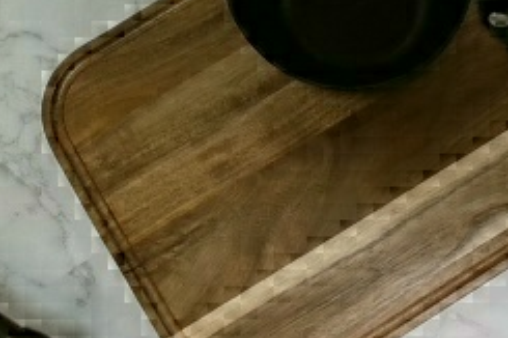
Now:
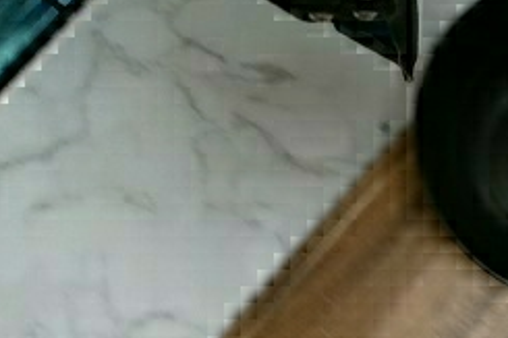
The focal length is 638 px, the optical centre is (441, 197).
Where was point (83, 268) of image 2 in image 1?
out of view
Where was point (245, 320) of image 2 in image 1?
[88, 51]
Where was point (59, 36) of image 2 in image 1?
out of view
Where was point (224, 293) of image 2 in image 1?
[82, 31]
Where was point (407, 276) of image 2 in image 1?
[216, 53]
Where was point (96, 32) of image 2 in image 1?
out of view
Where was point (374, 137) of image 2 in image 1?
out of view
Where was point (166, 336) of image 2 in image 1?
[31, 49]
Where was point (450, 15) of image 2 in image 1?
out of view
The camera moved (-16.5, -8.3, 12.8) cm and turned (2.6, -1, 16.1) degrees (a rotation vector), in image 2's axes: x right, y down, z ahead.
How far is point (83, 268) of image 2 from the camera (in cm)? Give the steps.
Match in image 1: out of view, so can't triangulate
Estimated depth: about 38.9 cm
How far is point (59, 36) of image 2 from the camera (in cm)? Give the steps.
Match in image 1: out of view, so can't triangulate
Estimated depth: about 41.4 cm
